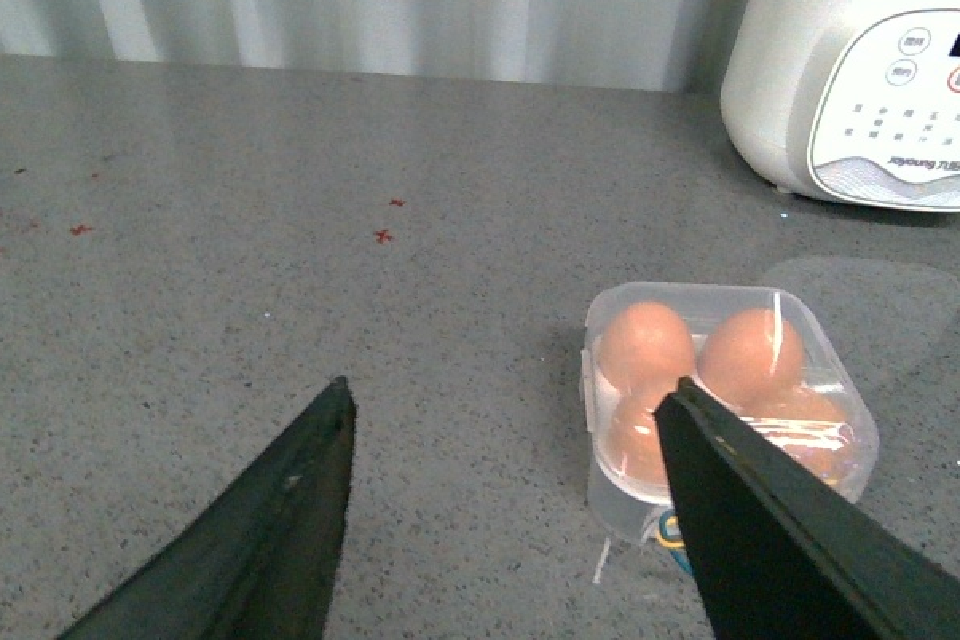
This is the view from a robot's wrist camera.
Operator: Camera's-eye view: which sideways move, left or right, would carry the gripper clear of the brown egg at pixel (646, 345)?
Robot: left
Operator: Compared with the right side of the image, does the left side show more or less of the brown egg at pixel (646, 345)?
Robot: less
